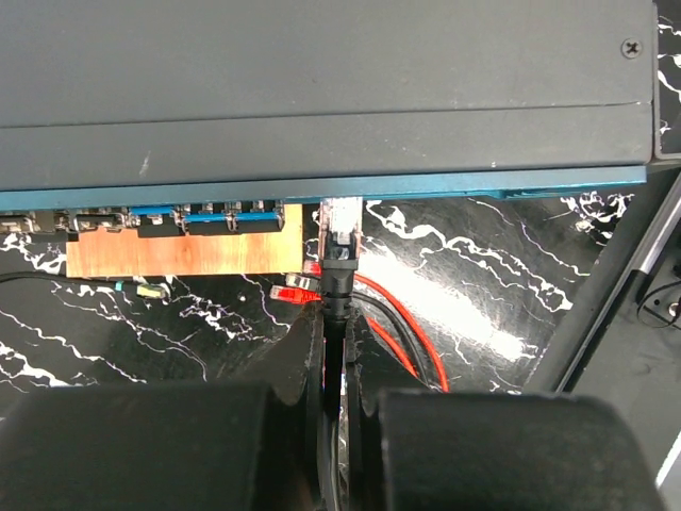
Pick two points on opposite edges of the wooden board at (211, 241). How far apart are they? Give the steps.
True size ≈ 22.2 cm
Edge pixels: (67, 246), (301, 238)
Apparent size = √((301 - 67)² + (246 - 238)²) = 234 px
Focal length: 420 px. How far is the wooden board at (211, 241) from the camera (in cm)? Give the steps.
Distance from the camera = focal length × true size / apparent size = 420 × 22.2 / 234 = 39.8 cm
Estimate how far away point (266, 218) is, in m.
0.115
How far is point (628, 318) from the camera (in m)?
0.424
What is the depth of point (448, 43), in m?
0.106
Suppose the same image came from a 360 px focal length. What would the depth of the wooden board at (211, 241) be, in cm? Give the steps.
Distance from the camera = focal length × true size / apparent size = 360 × 22.2 / 234 = 34.2 cm
